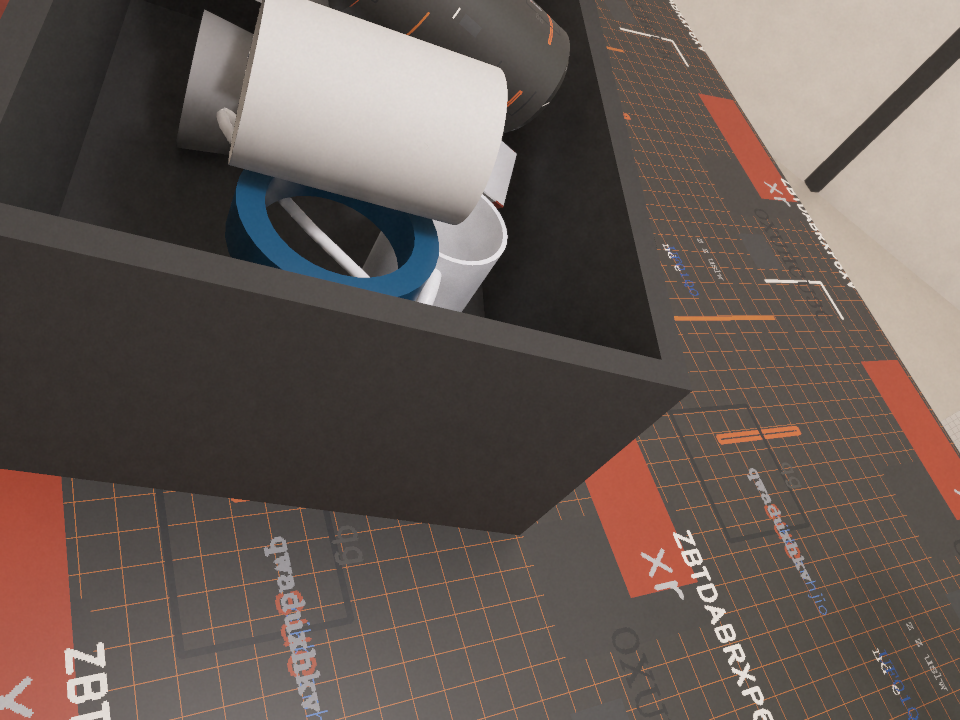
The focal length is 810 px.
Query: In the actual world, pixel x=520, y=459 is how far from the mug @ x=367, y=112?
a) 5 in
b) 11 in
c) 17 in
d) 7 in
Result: d) 7 in
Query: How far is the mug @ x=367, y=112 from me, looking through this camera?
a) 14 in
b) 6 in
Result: a) 14 in
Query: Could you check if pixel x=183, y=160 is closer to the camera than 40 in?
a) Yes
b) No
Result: a) Yes
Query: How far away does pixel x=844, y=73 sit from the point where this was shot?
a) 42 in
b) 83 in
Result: b) 83 in
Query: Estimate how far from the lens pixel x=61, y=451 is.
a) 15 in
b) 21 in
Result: a) 15 in
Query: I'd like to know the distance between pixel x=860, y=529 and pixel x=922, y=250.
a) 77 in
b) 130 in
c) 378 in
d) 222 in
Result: a) 77 in
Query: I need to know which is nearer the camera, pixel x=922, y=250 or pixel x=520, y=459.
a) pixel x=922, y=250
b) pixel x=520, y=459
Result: b) pixel x=520, y=459
